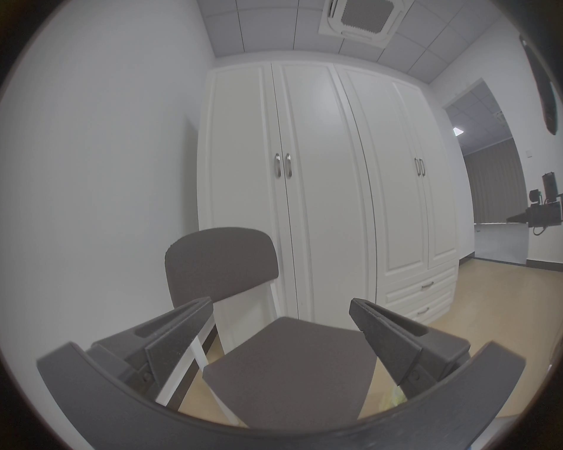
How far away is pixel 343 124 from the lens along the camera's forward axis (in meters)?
0.654

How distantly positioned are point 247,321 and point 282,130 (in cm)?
90.0

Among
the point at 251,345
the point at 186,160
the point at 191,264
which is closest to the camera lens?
the point at 191,264

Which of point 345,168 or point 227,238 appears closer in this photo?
point 227,238

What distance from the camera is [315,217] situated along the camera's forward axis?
0.643m

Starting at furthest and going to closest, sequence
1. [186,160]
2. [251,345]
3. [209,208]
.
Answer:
1. [186,160]
2. [209,208]
3. [251,345]

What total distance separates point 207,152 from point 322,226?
2.032 feet

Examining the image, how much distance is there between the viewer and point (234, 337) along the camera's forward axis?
2.051ft

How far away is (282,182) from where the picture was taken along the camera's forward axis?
639mm

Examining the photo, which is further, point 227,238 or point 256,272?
point 256,272

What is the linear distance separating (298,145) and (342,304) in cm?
76.4

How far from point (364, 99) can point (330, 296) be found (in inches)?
42.54

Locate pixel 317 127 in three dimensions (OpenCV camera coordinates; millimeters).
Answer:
(171, -467, 649)

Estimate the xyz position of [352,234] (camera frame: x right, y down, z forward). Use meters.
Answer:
(0.316, 0.040, 0.649)

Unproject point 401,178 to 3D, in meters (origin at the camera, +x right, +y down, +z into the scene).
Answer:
(0.630, -0.244, 0.663)

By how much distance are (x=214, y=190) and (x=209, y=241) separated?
0.321 m

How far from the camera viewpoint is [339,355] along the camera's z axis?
309mm

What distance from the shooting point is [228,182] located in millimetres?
631

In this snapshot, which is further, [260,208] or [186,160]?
[186,160]

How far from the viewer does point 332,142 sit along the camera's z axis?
0.650m

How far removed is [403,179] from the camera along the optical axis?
663 millimetres

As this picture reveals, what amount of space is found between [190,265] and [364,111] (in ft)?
3.425

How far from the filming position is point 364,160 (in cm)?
65.5
